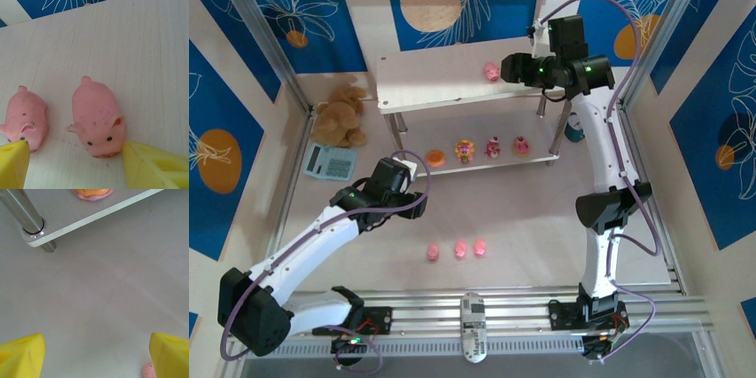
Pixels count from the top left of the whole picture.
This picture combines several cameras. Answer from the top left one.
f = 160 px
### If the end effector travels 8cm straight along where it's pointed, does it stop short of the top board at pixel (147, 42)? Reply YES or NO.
NO

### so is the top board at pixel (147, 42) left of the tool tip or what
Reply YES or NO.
NO

